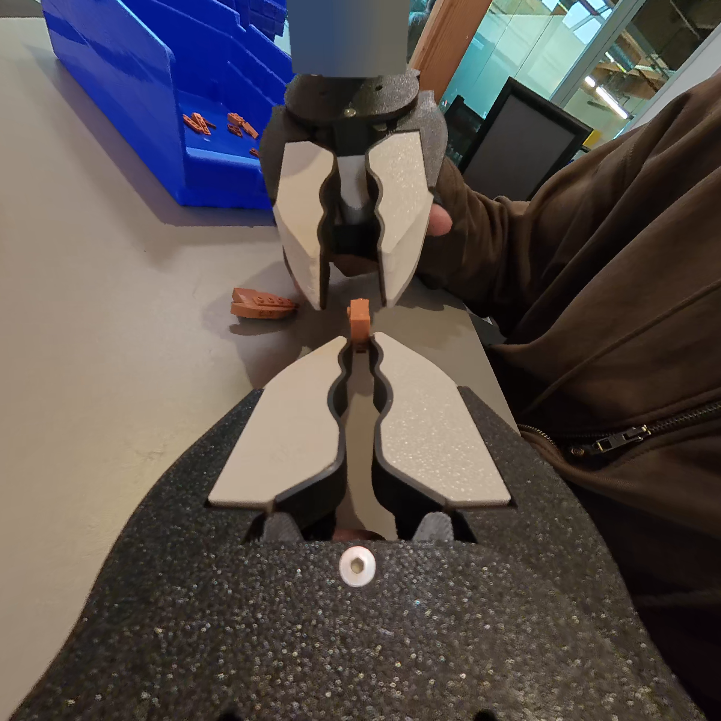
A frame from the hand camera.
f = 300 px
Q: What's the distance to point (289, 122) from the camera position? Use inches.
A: Close to 6 inches.
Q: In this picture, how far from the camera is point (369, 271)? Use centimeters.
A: 23 centimeters from the camera.
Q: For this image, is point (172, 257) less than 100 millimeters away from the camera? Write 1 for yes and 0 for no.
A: 0
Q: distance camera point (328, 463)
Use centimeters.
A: About 7 centimeters.
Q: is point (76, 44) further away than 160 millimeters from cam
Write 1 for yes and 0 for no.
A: 1
